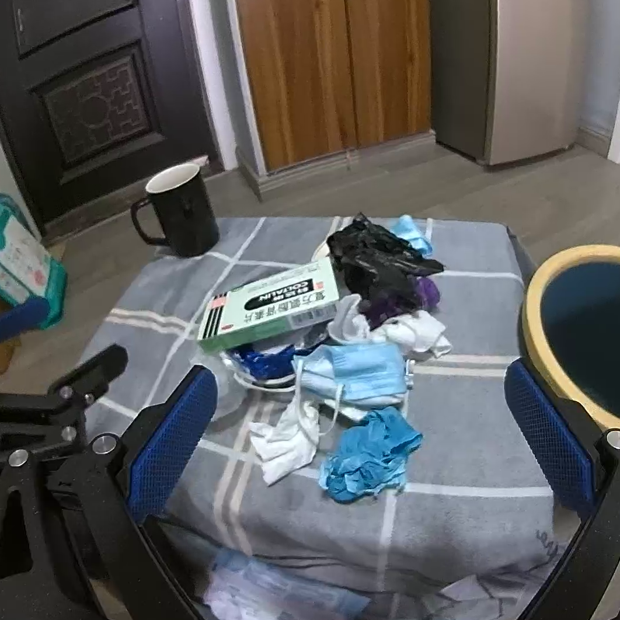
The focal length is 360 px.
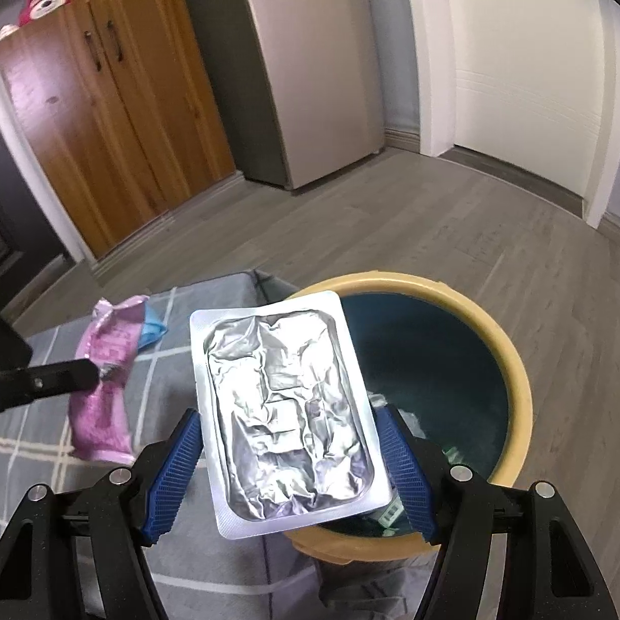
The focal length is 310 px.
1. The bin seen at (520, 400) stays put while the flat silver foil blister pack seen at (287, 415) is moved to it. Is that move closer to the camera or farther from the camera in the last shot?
farther
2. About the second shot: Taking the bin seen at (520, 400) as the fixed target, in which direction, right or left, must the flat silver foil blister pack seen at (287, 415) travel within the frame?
right
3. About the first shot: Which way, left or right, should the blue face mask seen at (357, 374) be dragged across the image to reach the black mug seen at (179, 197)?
left
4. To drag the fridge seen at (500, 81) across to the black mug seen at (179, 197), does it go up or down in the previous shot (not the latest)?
down
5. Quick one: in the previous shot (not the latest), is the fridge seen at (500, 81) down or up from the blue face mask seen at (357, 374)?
up
